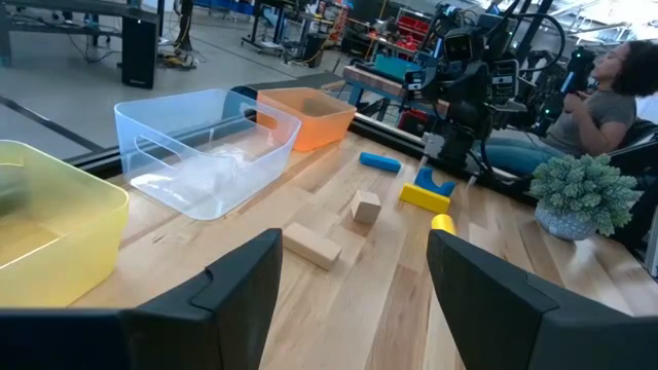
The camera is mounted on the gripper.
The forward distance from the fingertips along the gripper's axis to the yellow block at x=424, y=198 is 389 millimeters.
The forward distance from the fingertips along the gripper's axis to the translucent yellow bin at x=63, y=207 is 145 millimeters.
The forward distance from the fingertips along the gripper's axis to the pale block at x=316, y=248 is 200 millimeters.
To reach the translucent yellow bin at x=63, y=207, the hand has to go left.
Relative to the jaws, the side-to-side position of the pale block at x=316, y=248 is 26 millimeters left.
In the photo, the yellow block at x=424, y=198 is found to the right of the gripper.
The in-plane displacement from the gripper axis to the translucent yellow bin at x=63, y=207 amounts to 225 millimeters left and 49 millimeters down.
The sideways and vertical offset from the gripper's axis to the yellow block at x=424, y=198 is 134 millimeters right and 139 millimeters down.
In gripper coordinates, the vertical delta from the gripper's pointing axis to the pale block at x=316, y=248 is 117 millimeters down.
